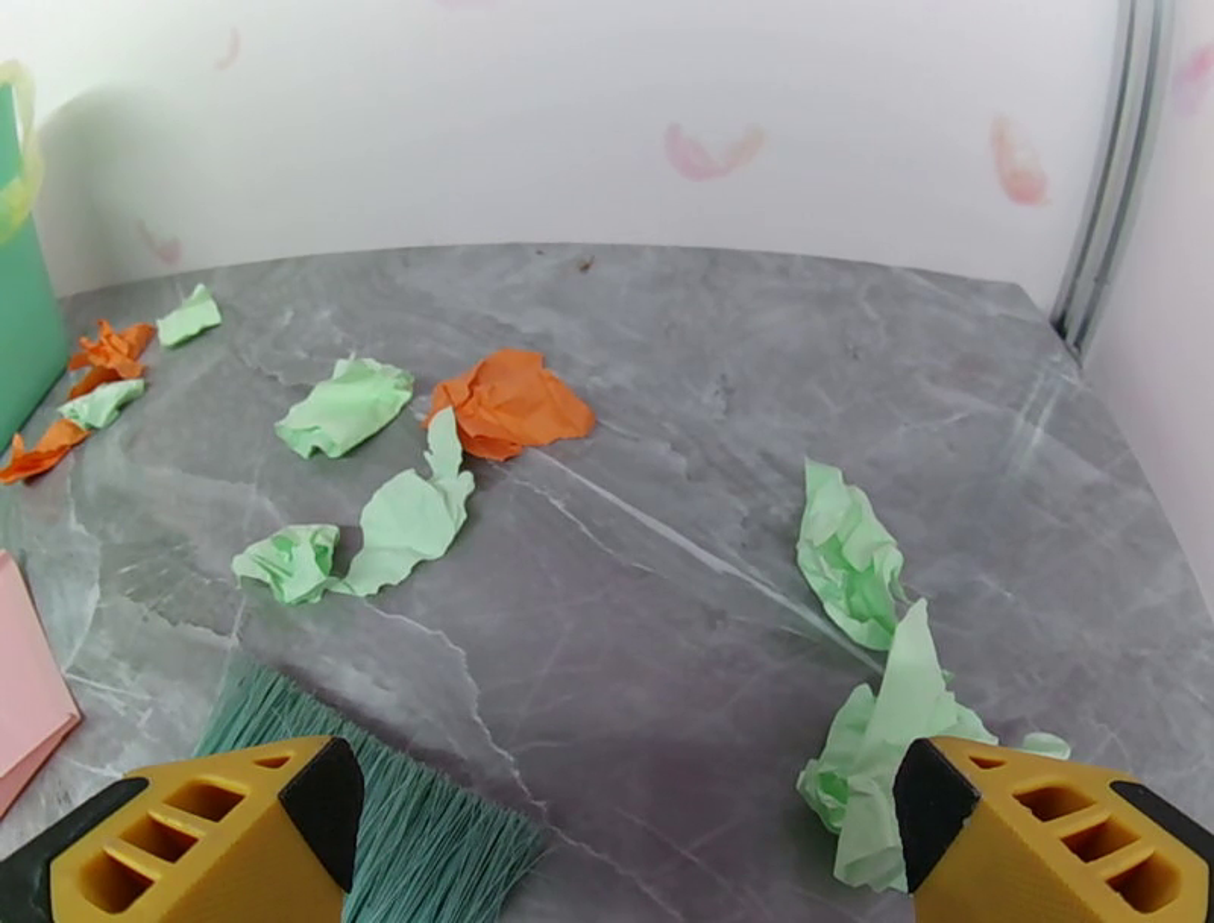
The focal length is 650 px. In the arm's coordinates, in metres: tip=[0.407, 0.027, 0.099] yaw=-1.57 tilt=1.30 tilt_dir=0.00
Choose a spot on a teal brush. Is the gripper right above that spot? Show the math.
Teal brush: at (445, 853)
Going straight down, the gripper lands at: (630, 877)
Offset right in the image ≈ -0.054 m
Offset up in the image ≈ 0.004 m
Image right, in the arm's axes = (cos(yaw), sin(yaw)) = (cos(-1.57), sin(-1.57)) = (0.001, -1.000)
Image up, in the arm's axes = (-sin(yaw), cos(yaw)) = (1.000, 0.001)
Move = offset right × image right + offset up × image up = -0.054 × (0.001, -1.000) + 0.004 × (1.000, 0.001) = (0.004, 0.054) m
Goal = tip + move = (0.407, 0.027) + (0.004, 0.054) = (0.411, 0.081) m
Length of the move = √(0.004² + 0.054²) = 0.054 m
Lined up (within 0.02 m)? 0.054 ≥ 0.02, so no
